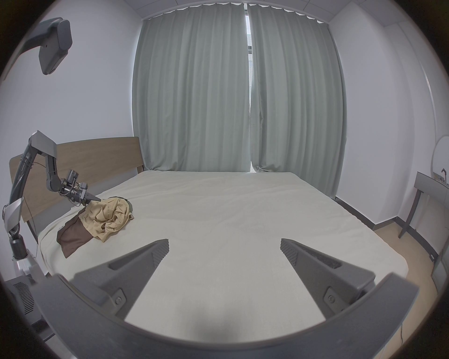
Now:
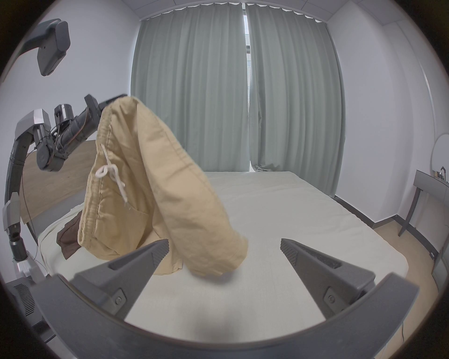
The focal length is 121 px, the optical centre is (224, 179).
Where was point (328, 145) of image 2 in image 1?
[329, 147]
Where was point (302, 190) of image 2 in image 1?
[302, 191]
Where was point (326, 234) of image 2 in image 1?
[326, 234]
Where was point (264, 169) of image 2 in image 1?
[265, 169]
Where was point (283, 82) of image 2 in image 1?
[284, 83]
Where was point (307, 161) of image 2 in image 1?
[308, 162]
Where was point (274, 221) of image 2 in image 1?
[275, 222]
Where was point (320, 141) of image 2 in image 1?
[321, 142]
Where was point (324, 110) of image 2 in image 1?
[325, 112]
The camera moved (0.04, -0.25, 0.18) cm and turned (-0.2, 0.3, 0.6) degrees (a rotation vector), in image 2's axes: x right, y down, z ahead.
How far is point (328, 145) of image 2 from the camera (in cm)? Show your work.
Match in image 1: (329, 147)
Lens distortion: too large to triangulate
Estimated depth ≈ 124.9 cm
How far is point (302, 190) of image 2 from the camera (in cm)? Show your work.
Match in image 1: (302, 191)
Lens distortion: too large to triangulate
Estimated depth ≈ 88.7 cm
